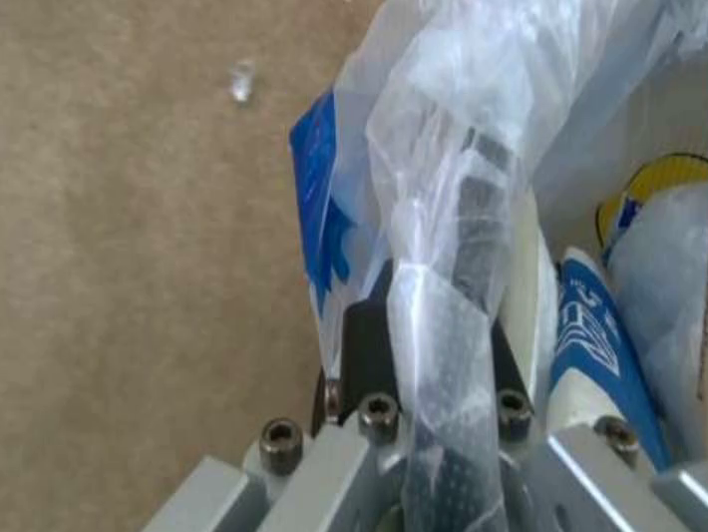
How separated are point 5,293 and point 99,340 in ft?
0.25

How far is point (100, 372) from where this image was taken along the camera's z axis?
0.37 meters

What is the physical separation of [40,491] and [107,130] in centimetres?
22.8

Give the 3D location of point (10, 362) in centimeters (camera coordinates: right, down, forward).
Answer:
(-25.2, 5.3, 35.7)

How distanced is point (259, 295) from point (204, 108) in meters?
0.15

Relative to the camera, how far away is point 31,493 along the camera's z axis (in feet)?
1.09

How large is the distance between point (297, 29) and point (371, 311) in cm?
43.4

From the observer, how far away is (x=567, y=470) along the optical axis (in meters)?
0.08

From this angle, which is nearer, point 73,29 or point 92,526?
point 92,526

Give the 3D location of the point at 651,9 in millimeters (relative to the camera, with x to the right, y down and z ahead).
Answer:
(84, -54, 137)

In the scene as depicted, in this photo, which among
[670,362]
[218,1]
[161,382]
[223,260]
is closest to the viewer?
[670,362]

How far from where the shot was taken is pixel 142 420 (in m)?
0.36

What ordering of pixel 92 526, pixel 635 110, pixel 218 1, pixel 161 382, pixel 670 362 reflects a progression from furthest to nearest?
pixel 218 1 → pixel 161 382 → pixel 92 526 → pixel 635 110 → pixel 670 362

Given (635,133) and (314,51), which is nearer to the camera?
(635,133)

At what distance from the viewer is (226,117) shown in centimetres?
45.8

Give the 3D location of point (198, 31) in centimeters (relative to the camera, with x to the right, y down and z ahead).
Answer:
(-15.1, -17.1, 48.4)

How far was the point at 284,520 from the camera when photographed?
0.07m

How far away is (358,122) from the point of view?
0.15 m

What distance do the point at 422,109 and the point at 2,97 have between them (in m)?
0.45

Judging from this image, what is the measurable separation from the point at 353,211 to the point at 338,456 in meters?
0.08

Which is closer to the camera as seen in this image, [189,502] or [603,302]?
[189,502]

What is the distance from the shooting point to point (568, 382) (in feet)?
0.40

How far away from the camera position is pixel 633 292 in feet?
0.51
